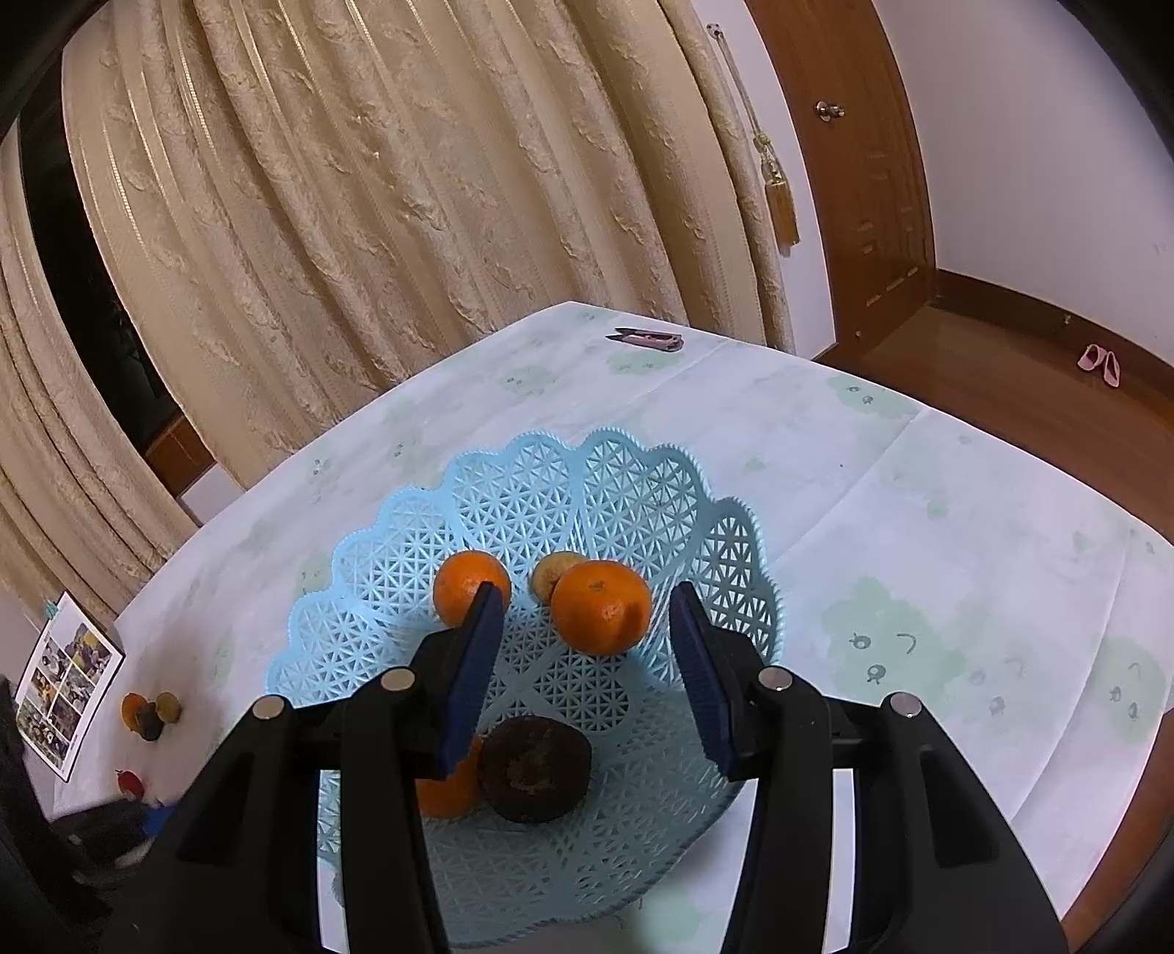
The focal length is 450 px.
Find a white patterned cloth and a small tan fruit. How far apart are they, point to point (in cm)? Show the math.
White patterned cloth: pixel (939, 564), depth ≈ 14.3 cm
Small tan fruit: pixel (548, 571), depth ≈ 19.3 cm
Offset across the image ≈ 16.5 cm
Depth offset = 19.3 − 14.3 = 5.0 cm
Total distance = √(offset across the image² + depth offset²) = √(16.5² + 5.0²) = 17.2 cm
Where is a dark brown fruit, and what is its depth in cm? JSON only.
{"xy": [536, 763], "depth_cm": 12.8}
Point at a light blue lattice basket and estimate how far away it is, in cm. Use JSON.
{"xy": [609, 498], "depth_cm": 20.6}
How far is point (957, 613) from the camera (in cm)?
12.5
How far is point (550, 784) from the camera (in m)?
0.123
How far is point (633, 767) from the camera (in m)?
0.132
